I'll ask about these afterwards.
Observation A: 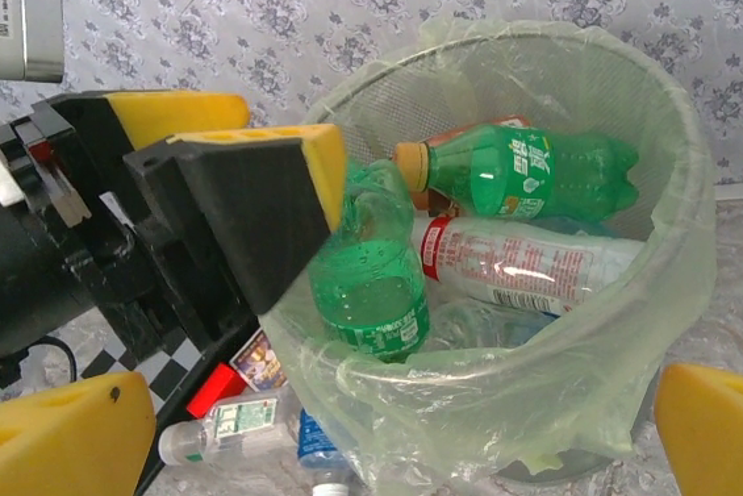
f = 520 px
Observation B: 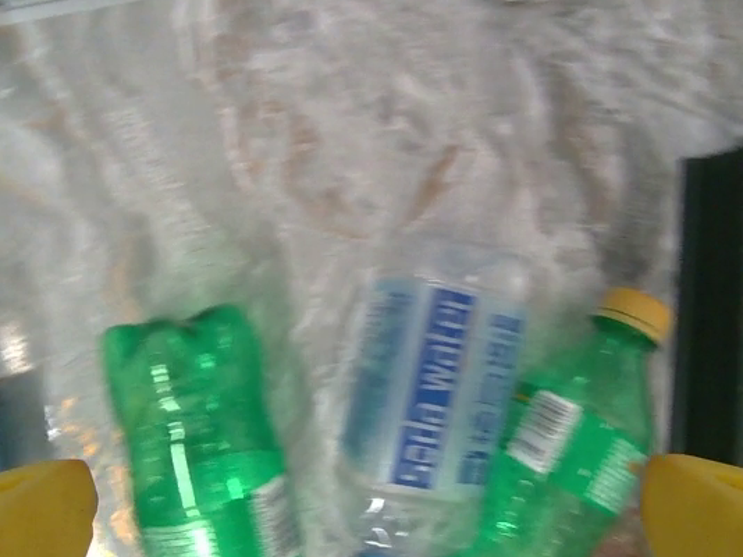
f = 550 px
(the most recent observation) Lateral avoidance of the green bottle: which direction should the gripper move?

Right.

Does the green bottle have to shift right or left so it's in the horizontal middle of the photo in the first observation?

Left.

